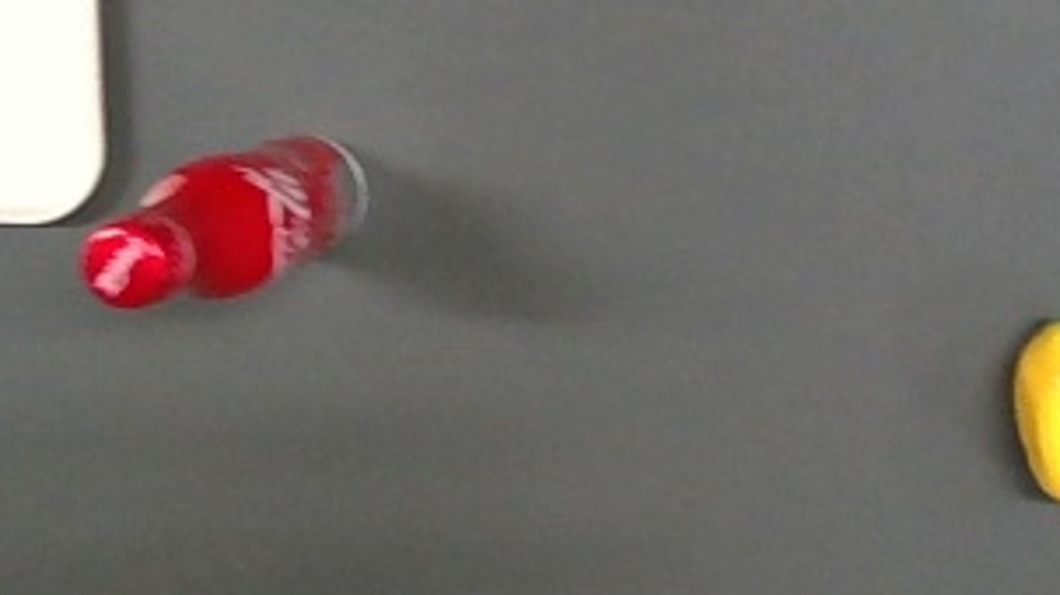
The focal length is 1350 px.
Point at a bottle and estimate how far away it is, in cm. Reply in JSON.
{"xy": [229, 218], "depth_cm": 45.8}
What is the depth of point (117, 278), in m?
0.412
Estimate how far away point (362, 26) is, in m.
0.578
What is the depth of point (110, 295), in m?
0.414
